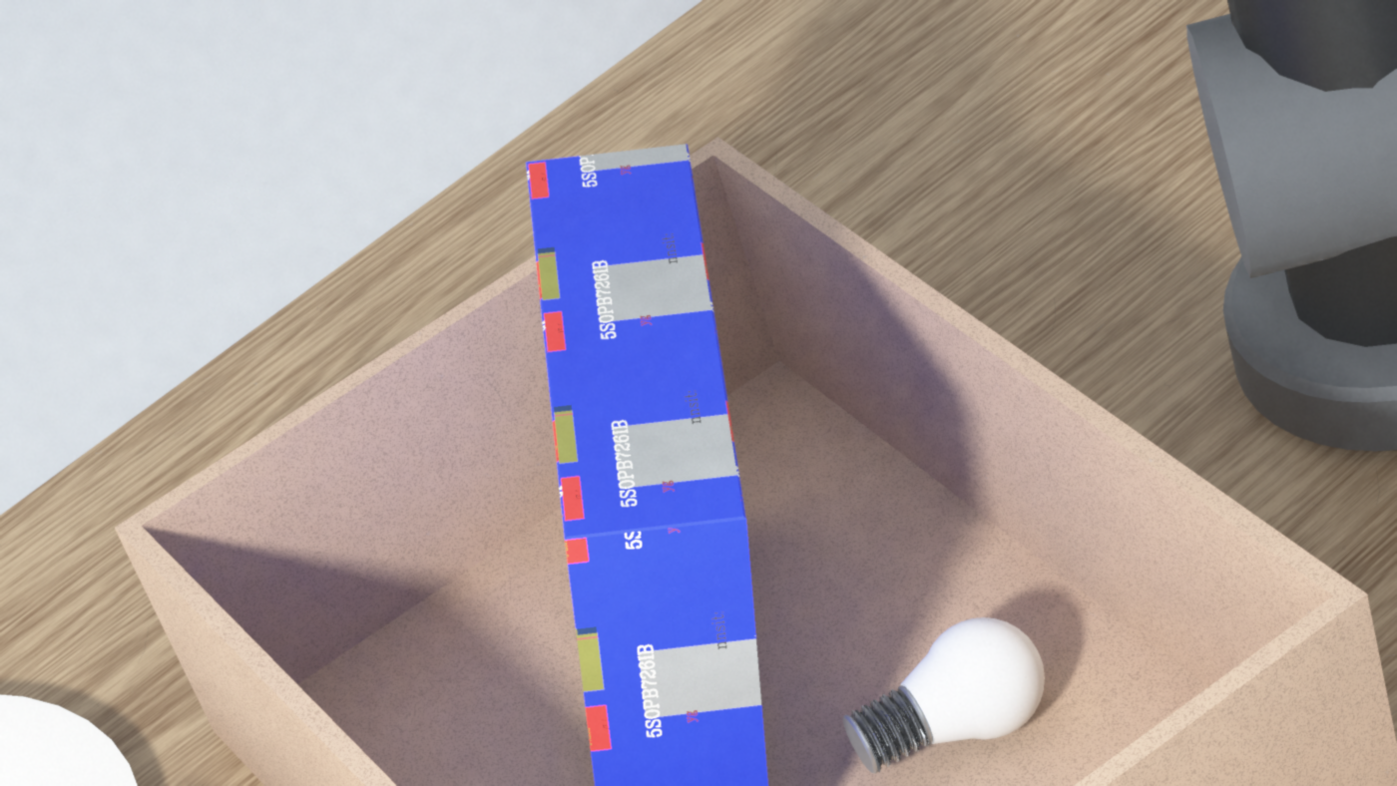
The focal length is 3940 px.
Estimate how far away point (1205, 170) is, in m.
1.735
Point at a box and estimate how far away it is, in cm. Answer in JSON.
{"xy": [647, 473], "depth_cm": 137.3}
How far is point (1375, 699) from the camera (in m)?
1.389
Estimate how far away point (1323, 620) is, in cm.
135.5
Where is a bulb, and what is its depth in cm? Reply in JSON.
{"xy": [953, 694], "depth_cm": 148.6}
